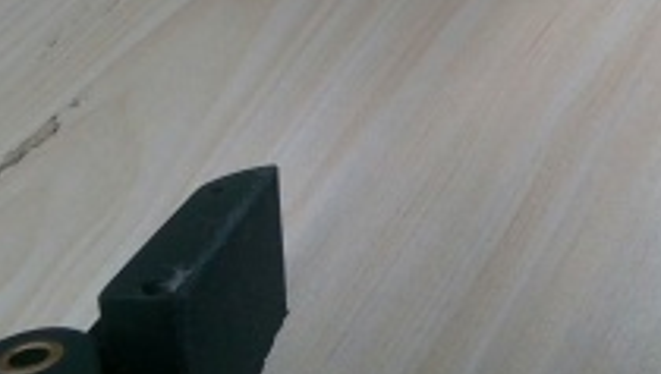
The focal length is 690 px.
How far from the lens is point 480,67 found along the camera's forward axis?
174 millimetres

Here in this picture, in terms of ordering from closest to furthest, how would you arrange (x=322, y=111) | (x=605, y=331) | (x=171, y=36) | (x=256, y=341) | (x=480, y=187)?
(x=256, y=341) → (x=605, y=331) → (x=480, y=187) → (x=322, y=111) → (x=171, y=36)

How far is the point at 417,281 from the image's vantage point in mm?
152

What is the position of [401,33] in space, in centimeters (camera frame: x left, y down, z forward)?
(-2.0, -4.2, 18.5)

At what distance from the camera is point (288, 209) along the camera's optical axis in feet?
0.551

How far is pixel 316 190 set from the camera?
168 millimetres

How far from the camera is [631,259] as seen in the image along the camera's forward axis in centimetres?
14.3

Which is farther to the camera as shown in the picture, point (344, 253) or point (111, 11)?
point (111, 11)

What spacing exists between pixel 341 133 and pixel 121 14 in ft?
0.269

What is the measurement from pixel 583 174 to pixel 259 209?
90 millimetres

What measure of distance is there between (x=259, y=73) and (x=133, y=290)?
0.123 metres

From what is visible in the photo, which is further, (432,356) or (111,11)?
(111,11)

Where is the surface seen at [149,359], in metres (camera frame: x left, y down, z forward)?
(0.018, 0.017, 0.073)

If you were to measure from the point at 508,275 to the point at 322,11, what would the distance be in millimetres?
93

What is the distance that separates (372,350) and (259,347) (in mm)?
56

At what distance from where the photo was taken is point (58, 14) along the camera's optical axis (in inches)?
8.49

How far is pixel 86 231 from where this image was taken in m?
0.178

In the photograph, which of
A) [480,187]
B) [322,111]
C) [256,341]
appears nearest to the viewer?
[256,341]

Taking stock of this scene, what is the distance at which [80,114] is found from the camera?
0.196 metres

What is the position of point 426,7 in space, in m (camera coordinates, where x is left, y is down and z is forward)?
(-0.027, -0.050, 0.187)

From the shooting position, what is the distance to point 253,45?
0.636 feet

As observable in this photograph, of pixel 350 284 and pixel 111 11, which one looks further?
pixel 111 11
